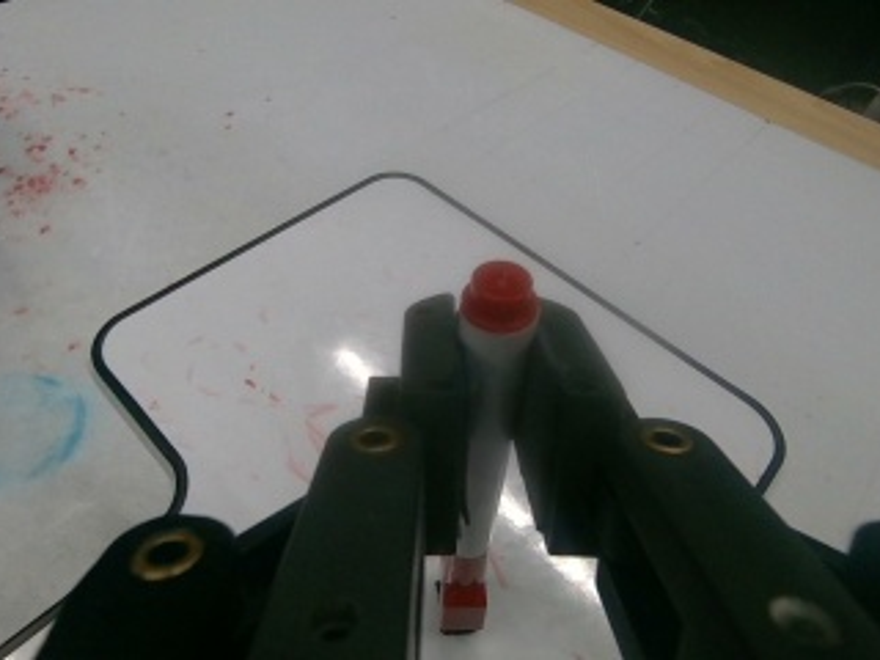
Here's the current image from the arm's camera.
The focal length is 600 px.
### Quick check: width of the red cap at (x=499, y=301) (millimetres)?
11

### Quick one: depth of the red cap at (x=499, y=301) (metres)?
0.087

